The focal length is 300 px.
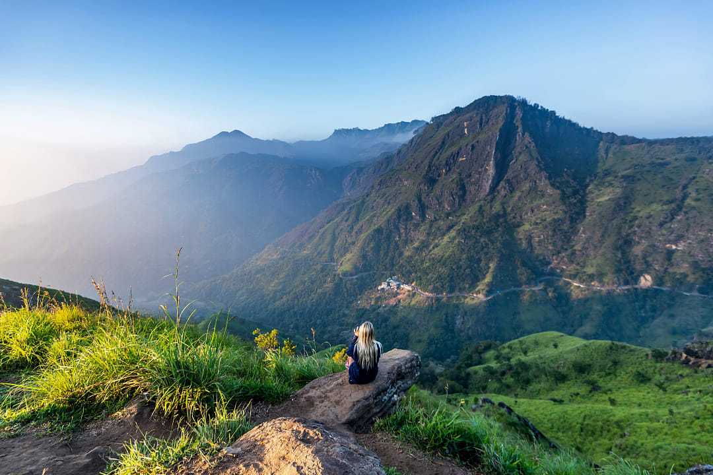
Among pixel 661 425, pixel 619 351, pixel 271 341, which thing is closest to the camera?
pixel 271 341

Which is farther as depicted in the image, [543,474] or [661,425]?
[661,425]

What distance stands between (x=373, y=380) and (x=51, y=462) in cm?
462

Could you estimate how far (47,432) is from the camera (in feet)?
12.3

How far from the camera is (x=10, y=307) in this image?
7.78 meters

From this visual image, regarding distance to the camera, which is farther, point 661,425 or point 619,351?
point 619,351

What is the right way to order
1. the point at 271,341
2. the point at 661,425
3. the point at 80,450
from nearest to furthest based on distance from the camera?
the point at 80,450 → the point at 271,341 → the point at 661,425

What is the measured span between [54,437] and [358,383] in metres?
4.40

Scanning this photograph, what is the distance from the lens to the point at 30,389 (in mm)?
4570

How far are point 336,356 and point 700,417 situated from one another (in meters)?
36.2

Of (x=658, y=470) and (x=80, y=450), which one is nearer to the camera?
(x=80, y=450)

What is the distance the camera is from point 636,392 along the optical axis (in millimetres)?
38156

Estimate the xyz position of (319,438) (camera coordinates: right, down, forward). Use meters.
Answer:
(-0.40, 2.15, 3.24)

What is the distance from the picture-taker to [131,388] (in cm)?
438

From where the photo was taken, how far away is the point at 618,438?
84.6 ft

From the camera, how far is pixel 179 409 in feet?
13.9

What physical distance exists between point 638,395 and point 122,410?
52.7m

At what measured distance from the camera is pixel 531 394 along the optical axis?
45.8 m

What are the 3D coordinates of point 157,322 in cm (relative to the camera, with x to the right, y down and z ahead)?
(-486, 209, 740)

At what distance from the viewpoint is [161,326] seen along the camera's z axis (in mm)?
7000

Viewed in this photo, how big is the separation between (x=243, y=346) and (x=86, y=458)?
555 cm

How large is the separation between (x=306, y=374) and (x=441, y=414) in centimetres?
303

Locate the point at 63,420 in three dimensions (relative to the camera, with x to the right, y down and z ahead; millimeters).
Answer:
(-3838, 2402, 3971)
